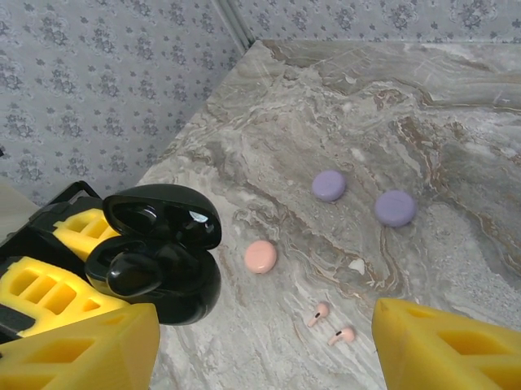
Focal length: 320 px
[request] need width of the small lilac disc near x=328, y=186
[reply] 0.049 meters
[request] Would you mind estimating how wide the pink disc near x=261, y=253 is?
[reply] 0.047 meters
